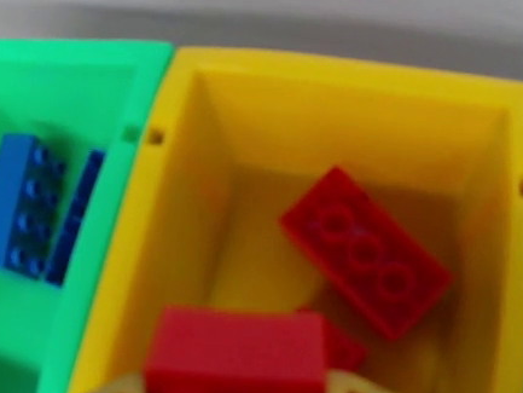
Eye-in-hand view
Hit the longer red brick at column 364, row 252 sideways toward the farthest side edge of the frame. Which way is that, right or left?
left

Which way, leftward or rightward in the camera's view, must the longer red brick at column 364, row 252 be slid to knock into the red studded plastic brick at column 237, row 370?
leftward

